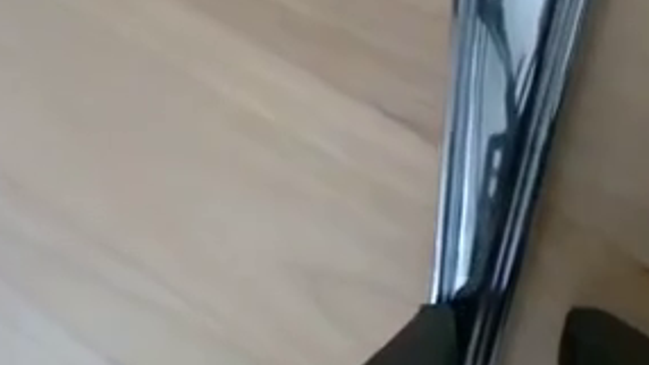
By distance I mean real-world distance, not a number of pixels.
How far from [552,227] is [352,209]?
0.031 m

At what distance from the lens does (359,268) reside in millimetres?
116

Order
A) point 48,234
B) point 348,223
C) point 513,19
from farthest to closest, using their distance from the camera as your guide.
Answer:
point 48,234
point 348,223
point 513,19

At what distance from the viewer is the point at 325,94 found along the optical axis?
0.113 m

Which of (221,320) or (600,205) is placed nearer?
(600,205)

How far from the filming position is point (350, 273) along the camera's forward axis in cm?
11.7

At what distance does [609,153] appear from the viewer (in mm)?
95

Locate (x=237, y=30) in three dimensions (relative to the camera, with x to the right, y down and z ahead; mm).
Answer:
(-13, -23, 117)

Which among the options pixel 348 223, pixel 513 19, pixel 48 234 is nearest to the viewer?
pixel 513 19

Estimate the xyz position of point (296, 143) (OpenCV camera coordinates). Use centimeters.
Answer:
(-0.4, -0.6, 11.6)

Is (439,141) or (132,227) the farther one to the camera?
(132,227)

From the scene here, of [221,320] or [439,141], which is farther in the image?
[221,320]

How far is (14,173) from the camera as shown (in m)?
0.144

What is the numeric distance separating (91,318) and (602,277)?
93 millimetres

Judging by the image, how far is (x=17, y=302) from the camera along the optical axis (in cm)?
15.1

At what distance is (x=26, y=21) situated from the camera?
0.443 feet

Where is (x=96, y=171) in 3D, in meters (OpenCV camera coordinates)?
(-0.038, -0.002, 0.135)

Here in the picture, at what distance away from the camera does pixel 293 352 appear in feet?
0.409

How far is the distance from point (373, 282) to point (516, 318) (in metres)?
0.023

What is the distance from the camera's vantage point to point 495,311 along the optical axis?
0.104 m

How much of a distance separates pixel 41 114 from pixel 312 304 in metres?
0.058
